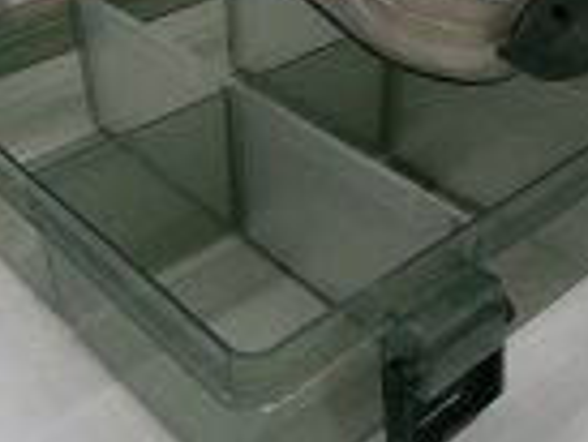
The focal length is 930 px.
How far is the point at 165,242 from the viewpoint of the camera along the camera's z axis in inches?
7.96

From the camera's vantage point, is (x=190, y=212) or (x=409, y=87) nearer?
(x=190, y=212)

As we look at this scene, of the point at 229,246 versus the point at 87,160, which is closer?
the point at 87,160

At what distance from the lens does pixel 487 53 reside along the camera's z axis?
155 mm

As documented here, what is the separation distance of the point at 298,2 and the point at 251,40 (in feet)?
0.085

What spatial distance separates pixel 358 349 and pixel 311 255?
0.054m

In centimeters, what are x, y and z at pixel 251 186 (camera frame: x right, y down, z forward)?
(-0.9, -0.7, 20.2)

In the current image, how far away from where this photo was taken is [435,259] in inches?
5.93

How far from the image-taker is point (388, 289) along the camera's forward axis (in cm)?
14.6

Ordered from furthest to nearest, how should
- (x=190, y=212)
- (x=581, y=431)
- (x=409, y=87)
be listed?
(x=409, y=87) → (x=190, y=212) → (x=581, y=431)

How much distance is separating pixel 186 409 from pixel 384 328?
0.125ft

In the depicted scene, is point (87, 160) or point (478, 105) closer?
point (87, 160)

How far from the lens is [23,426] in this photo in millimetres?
175

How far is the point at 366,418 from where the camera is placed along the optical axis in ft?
0.542

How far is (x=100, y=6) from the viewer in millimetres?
221

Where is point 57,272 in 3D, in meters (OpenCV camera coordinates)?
(-0.045, 0.010, 0.179)

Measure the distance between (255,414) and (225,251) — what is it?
8.0 cm

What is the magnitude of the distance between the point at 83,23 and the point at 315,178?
0.274 ft

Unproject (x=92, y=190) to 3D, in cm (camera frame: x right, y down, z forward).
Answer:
(-3.9, -0.6, 17.9)

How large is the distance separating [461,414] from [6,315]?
9.9 centimetres

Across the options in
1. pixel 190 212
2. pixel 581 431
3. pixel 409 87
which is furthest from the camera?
pixel 409 87

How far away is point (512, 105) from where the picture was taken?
20.0 centimetres

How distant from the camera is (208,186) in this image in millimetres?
202
